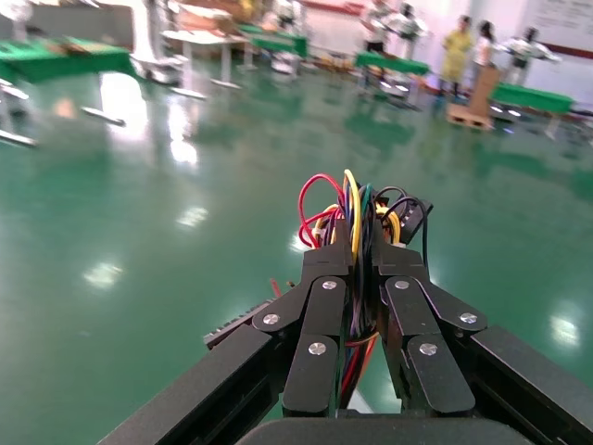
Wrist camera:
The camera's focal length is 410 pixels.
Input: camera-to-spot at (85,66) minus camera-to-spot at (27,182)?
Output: 56 cm
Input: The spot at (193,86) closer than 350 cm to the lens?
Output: no
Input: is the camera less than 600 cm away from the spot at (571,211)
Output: yes
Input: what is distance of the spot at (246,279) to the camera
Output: 204 cm
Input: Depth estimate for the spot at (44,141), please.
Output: 322 cm
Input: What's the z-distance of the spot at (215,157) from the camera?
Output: 332 cm
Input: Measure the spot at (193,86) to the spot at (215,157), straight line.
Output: 216 cm
